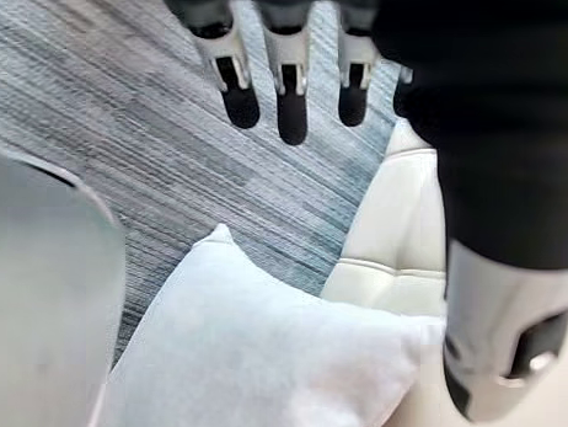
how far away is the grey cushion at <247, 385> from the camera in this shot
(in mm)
320mm

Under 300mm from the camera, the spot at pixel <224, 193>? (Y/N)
N

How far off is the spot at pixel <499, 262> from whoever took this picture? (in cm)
6.8cm

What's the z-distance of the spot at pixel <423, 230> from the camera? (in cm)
45.1cm

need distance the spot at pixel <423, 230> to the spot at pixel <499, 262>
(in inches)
16.0in

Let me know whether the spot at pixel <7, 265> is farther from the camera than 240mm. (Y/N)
N

